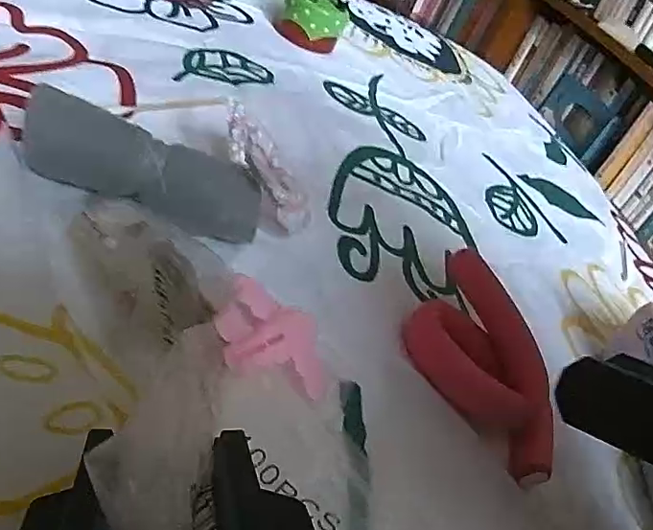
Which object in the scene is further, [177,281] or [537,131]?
[537,131]

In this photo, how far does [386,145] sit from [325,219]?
0.326 feet

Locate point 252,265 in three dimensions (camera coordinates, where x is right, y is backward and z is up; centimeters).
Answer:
(-2.5, -20.3, 0.0)

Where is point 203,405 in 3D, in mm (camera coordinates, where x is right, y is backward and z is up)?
(-31, -149, -37)

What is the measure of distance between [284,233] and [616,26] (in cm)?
107.5

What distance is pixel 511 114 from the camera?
52.7cm

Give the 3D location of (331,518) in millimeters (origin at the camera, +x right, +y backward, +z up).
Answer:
(4, -149, -67)

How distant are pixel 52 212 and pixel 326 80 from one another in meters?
0.222

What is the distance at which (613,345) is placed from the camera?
0.290 metres

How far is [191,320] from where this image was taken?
16.5 cm

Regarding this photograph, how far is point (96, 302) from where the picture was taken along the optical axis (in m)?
0.159

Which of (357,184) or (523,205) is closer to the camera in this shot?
(357,184)

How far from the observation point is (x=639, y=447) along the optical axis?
13.3cm

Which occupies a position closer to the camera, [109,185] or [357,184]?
[109,185]

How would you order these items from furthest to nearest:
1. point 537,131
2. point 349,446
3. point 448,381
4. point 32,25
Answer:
point 537,131, point 32,25, point 448,381, point 349,446

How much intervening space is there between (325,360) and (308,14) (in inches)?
10.39

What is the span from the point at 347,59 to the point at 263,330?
0.279 meters

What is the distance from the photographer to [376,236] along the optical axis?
25.9cm

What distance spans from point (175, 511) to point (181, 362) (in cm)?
4.1

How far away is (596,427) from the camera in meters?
0.144

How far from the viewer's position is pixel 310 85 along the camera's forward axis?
333 mm

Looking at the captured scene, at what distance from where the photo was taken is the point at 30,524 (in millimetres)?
81

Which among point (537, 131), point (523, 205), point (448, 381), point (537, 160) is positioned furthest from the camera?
point (537, 131)
